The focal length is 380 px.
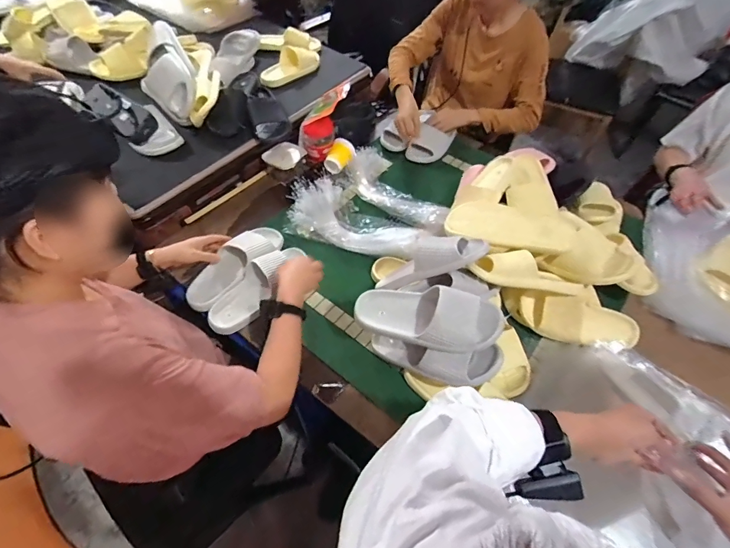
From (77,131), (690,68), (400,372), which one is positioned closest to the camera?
(77,131)

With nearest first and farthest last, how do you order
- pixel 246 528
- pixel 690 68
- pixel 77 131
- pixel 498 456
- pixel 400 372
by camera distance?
1. pixel 498 456
2. pixel 77 131
3. pixel 400 372
4. pixel 246 528
5. pixel 690 68

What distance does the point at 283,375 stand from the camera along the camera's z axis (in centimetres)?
67.7

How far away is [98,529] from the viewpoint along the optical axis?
3.606 ft

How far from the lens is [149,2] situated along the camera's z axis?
4.630 ft

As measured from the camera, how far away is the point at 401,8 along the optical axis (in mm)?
1551

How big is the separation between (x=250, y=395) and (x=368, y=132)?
91.9cm

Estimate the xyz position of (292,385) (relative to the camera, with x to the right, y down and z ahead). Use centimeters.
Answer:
(-12.9, 19.9, 68.3)

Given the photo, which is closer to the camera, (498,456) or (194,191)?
(498,456)

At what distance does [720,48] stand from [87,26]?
2236mm

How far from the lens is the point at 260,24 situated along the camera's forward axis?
59.40 inches

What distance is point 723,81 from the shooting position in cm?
156.3

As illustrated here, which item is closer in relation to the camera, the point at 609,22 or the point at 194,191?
the point at 194,191

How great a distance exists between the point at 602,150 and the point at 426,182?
4.940 feet

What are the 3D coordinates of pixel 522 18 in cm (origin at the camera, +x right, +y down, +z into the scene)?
(43.3, -70.2, 104.7)

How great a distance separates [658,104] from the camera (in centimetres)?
169.3

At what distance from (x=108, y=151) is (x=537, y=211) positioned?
2.603 feet

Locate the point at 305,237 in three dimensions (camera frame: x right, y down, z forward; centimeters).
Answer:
(-15.4, -9.5, 97.9)

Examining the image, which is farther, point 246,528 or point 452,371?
point 246,528

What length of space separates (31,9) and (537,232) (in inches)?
63.51

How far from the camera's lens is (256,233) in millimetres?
930

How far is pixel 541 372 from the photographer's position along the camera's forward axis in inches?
31.03

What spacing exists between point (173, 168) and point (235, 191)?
16.4 cm
